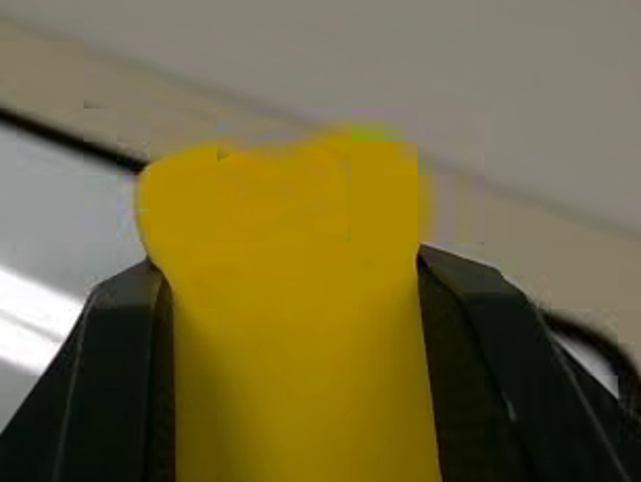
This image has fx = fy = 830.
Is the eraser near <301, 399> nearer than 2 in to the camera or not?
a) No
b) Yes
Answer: a)
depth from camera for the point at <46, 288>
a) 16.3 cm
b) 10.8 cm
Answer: a)
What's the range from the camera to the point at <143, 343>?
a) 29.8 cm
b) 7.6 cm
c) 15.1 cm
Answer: b)
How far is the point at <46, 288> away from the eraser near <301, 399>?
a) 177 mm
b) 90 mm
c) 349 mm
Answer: b)
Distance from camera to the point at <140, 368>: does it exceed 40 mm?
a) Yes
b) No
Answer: a)
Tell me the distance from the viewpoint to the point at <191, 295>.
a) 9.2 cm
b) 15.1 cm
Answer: a)
